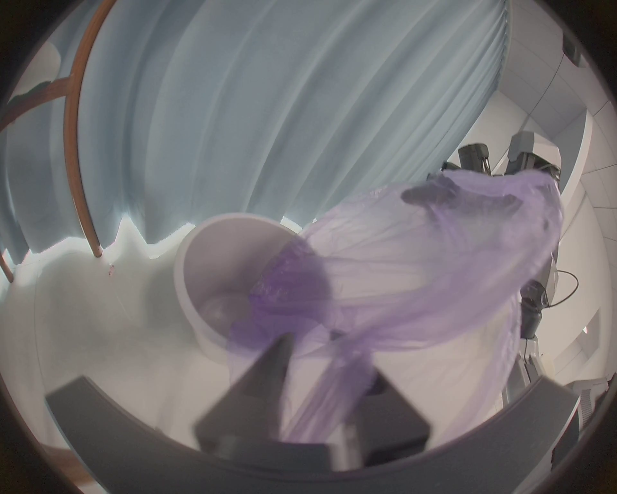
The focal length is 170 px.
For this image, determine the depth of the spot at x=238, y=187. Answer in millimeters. 379 mm.
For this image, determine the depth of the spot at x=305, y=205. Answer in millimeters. 690 mm.
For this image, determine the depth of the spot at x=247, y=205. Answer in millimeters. 425 mm.
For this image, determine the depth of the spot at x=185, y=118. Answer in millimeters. 211 mm.
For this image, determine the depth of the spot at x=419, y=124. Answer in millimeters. 633 mm.
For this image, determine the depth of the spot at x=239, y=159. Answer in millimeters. 337 mm.
